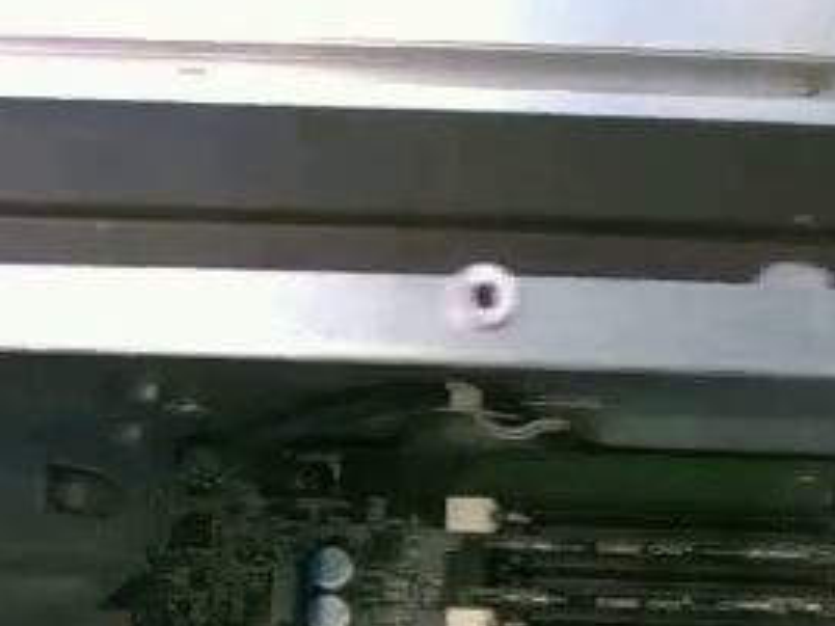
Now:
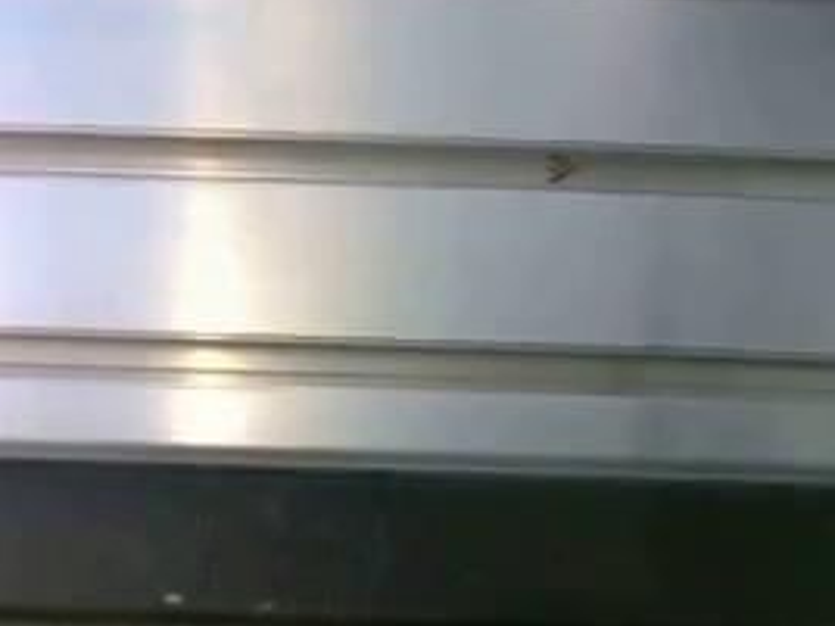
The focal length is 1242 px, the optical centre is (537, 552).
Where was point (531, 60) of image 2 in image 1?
out of view
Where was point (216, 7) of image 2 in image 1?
out of view
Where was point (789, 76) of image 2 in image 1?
out of view
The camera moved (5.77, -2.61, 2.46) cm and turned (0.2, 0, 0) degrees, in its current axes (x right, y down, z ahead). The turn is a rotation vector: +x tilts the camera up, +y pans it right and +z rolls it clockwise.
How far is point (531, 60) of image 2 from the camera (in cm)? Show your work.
Same point in image 1: out of view, so can't triangulate
Depth by eye ≈ 24.4 cm
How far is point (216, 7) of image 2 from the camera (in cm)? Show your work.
Same point in image 1: out of view, so can't triangulate
Depth by eye ≈ 24.3 cm
